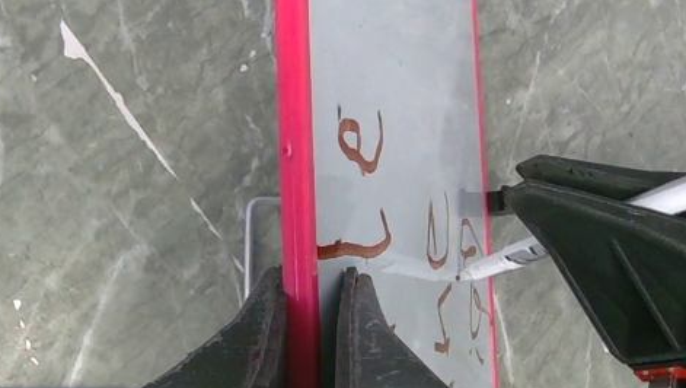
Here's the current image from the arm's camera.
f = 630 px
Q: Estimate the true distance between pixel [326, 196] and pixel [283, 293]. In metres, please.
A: 0.026 metres.
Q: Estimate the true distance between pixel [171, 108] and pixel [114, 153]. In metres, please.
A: 0.039 metres.
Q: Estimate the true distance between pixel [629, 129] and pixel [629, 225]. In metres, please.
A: 0.287 metres.
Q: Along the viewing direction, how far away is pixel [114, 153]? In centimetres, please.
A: 33.6 centimetres.
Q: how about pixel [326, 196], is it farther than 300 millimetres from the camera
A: No.
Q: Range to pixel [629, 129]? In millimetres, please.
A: 460 millimetres.
